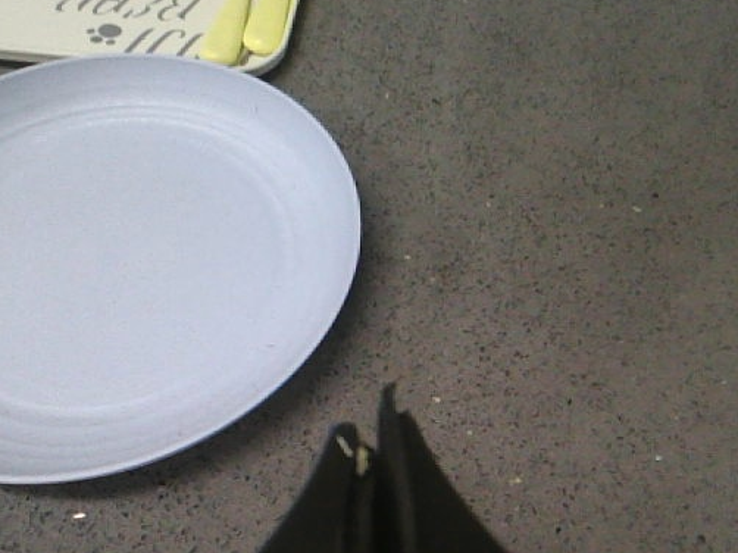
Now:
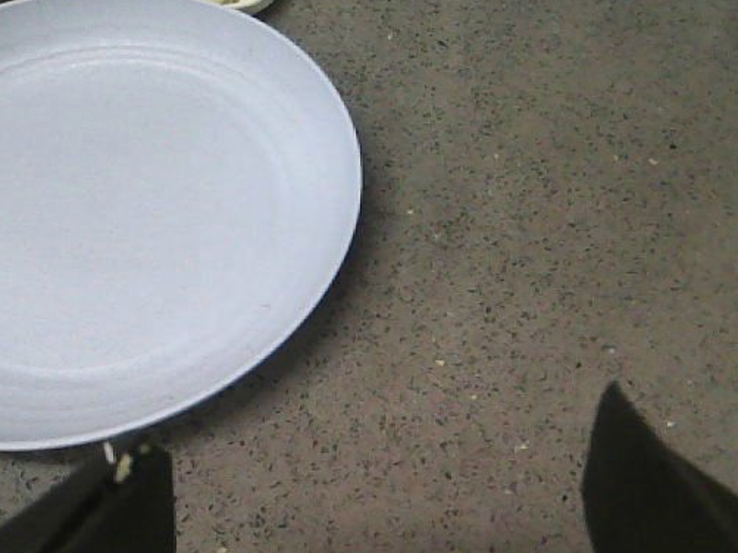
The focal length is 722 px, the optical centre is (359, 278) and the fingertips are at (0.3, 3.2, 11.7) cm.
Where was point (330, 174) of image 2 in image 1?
[331, 223]
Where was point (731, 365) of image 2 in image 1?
[716, 401]
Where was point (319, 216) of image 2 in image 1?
[321, 262]
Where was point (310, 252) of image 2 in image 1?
[312, 295]
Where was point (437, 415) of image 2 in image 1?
[434, 450]
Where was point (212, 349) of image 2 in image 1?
[219, 387]
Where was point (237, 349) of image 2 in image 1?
[242, 387]
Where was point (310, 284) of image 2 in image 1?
[313, 326]
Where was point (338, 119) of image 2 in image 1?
[339, 172]
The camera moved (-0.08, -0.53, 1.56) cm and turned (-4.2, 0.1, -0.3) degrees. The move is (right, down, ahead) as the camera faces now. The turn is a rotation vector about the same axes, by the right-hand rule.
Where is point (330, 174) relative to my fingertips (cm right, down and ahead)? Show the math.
In image 1: (331, 223)
Lens distortion: small
Corrected for the turn = (331, 223) rotated by (4.2, -0.1, 0.3) degrees = (330, 169)
Disparity in y = 169 − 174 = -5 px, too small to triangulate
Estimated depth ≈ 30.7 cm
Right of the camera = (x − centre x) × depth ÷ focal length = (330 − 359) × 30.7 ÷ 722 = -1.2 cm
Down from the camera = (y − centre y) × depth ÷ focal length = (174 − 278) × 30.7 ÷ 722 = -4.4 cm
From the fingertips = (right, down, depth) − fingertips = (-1.2, -4.4, 30.7) − (0.3, 3.2, 11.7) = (-1.5, -7.6, 19.0) cm
Between the fingers? no
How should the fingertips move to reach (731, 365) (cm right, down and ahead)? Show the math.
In image 1: (716, 401)
Lens distortion: small
Corrected for the turn = (716, 401) rotated by (4.2, -0.1, 0.3) degrees = (710, 349)
Disparity in x = 710 − 731 = -21 px
Pixels from centre = 710 − 359 = 351 px
Depth = (focal length × move right − pixels from centre × move ahead) ÷ disparity = (722 × (-0.08) − 351 × 1.56) ÷ (-21) = (-57.76 − 547.56) ÷ (-21) = -605.32 ÷ (-21) = 28.8 cm
Right of the camera ≈ 14.6 cm
Down from the camera ≈ 3.4 cm
From the fingertips = (right, down, depth) − fingertips = (14.6, 3.4, 28.8) − (0.3, 3.2, 11.7) = (14.3, 0.2, 17.1) cm
Between the fingers? no
